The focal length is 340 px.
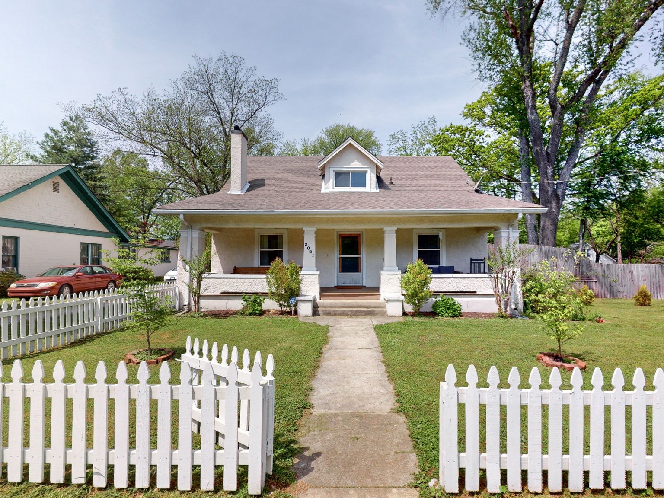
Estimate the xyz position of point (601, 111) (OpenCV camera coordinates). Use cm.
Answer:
(1657, -846, 2003)

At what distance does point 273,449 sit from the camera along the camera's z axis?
3.04 metres

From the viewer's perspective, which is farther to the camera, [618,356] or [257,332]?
[257,332]

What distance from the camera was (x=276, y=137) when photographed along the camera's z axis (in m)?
26.8

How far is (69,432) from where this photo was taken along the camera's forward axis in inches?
140

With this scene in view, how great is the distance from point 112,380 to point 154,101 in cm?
2168

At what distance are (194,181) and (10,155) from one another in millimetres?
18708

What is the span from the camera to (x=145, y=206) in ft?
104

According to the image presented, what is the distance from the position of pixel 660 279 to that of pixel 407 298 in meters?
13.7

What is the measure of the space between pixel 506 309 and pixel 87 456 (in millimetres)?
10501

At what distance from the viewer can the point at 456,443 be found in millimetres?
2554

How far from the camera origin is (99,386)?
2.66m

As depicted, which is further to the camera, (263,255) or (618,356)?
(263,255)

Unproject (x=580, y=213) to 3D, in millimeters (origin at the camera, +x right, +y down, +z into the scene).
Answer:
(17463, -2503, 22939)

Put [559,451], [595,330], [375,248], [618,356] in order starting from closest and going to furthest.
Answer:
[559,451]
[618,356]
[595,330]
[375,248]

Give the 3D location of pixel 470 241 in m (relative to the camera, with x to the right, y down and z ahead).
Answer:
(5.57, -0.29, 13.30)

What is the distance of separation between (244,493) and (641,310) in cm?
1446

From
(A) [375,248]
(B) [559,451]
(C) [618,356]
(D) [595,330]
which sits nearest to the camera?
(B) [559,451]

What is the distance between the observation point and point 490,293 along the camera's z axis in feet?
34.9

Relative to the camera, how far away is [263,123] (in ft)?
83.4

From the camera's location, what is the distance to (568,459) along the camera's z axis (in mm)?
2553

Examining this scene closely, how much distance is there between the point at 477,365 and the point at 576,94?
697 inches

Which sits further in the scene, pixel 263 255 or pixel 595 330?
pixel 263 255
